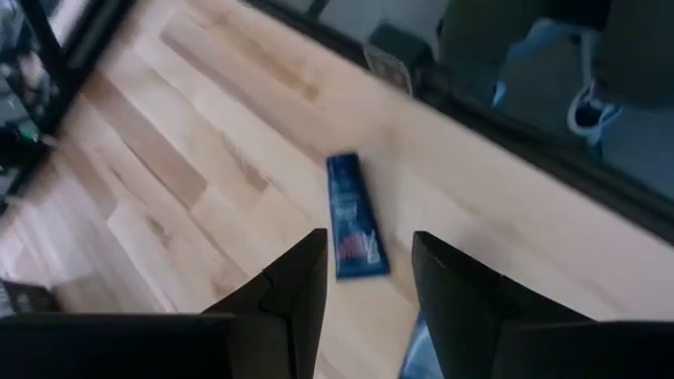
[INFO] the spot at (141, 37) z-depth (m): 0.46
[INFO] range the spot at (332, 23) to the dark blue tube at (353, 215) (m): 0.20
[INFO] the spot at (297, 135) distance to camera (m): 0.33
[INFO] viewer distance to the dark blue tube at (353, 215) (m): 0.27
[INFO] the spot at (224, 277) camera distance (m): 0.33
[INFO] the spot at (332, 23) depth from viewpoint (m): 0.34
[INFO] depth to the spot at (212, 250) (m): 0.34
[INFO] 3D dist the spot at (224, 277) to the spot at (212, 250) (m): 0.03
